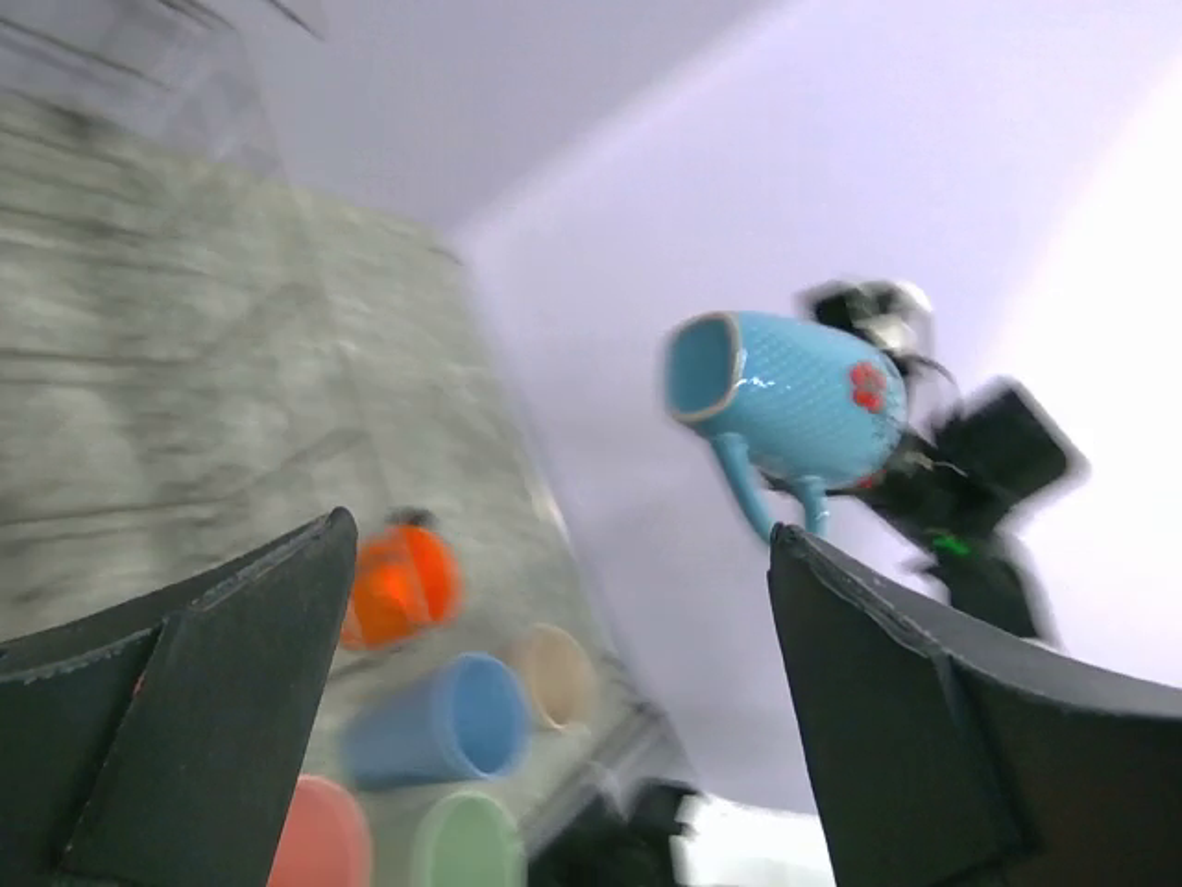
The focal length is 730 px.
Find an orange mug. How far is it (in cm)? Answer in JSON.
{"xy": [409, 573], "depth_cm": 56.8}
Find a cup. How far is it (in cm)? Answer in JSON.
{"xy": [433, 712], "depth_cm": 48.9}
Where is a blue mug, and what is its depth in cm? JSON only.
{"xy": [795, 398], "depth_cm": 32.3}
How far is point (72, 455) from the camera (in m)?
0.482
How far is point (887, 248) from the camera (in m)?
0.796
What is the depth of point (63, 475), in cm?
47.3
